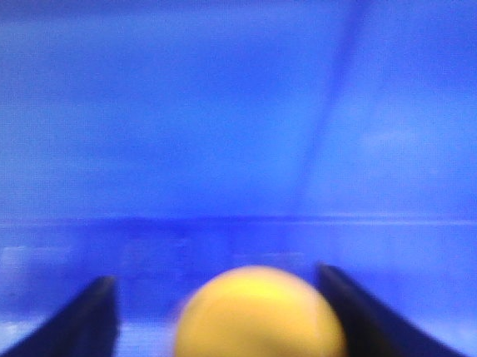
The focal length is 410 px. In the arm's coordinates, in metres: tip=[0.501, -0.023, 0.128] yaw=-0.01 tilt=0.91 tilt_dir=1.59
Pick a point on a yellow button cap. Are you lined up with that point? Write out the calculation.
Yellow button cap: pixel (256, 333)
Spot straight below the gripper: (218, 302)
Offset right in the picture ≈ 0.009 m
Offset up in the picture ≈ -0.014 m
Picture right, in the arm's axes = (cos(yaw), sin(yaw)) = (cos(-0.01), sin(-0.01)) = (1.000, -0.010)
Picture up, in the arm's axes = (-sin(yaw), cos(yaw)) = (0.010, 1.000)
Move = offset right × picture right + offset up × picture up = 0.009 × (1.000, -0.010) + (-0.014) × (0.010, 1.000) = (0.009, -0.014) m
Target = tip + move = (0.501, -0.023) + (0.009, -0.014) = (0.510, -0.037) m
Distance to move = √(0.009² + (-0.014)²) = 0.017 m
Lined up (within 0.02 m)? 0.017 < 0.02, so yes
